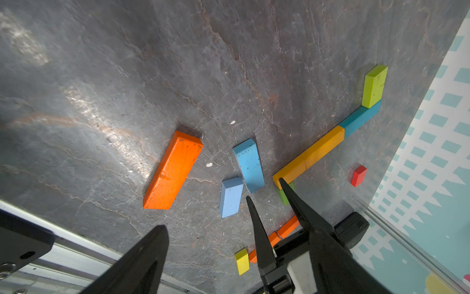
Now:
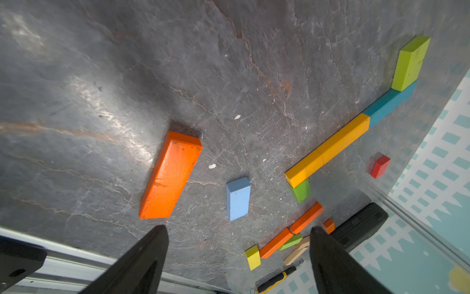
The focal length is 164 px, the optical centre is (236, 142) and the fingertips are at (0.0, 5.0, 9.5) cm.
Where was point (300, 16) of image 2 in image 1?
[284, 46]
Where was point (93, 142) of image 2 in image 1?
[114, 136]
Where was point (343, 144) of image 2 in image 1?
[323, 151]
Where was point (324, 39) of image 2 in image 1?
[303, 64]
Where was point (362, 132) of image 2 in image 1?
[339, 142]
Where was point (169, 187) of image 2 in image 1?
[171, 180]
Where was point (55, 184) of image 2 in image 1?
[76, 172]
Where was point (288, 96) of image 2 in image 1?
[275, 107]
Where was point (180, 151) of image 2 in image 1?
[184, 148]
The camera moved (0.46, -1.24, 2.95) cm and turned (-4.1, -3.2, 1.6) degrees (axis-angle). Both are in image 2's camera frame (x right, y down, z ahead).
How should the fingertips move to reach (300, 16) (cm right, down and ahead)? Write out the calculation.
Same point in image 1: (284, 46)
Lens distortion: small
Without the rotation = (284, 46) rotated by (4.1, 3.2, -1.6) degrees = (294, 26)
Disparity in y = 26 - 16 = 10 px
Pixels from centre = 26 - 142 = -116 px
Depth = (focal length * move down - pixels from centre * move ahead) / disparity = (164 * (-1.24) - (-116) * 2.95) / 10 = (-203.36 - (-342.2)) / 10 = 138.84 / 10 = 13.9 cm
Right of the camera ≈ 5.4 cm
Down from the camera ≈ -10.0 cm
Offset = (right, down, depth) - fingertips = (5.4, -10.0, 13.9) - (0.0, 5.0, 9.5) = (5.4, -15.0, 4.4) cm
Would the fingertips close on that exact spot? no
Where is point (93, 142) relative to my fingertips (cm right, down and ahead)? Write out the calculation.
Same point in image 1: (114, 136)
Lens distortion: small
Without the rotation = (114, 136) rotated by (4.1, 3.2, -1.6) degrees = (127, 128)
Disparity in x = 127 - 93 = 34 px
Pixels from centre = 127 - 236 = -109 px
Depth = (focal length * move right - pixels from centre * move ahead) / disparity = (164 * 0.46 - (-109) * 2.95) / 34 = (75.44 - (-321.55)) / 34 = 396.99 / 34 = 11.7 cm
Right of the camera = (x - centre x) * depth / focal length = (93 - 236) * 11.7 / 164 = -10.2 cm
Down from the camera = (y - centre y) * depth / focal length = (142 - 142) * 11.7 / 164 = 0.0 cm
Offset = (right, down, depth) - fingertips = (-10.2, 0.0, 11.7) - (0.0, 5.0, 9.5) = (-10.2, -5.0, 2.2) cm
Would the fingertips close on that exact spot? no
